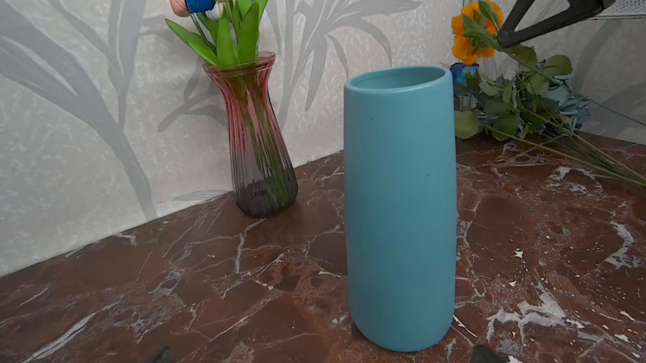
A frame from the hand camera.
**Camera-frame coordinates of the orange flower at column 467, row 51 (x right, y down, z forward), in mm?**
179, -153, 383

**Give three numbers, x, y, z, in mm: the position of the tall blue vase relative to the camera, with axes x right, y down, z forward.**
47, -47, 191

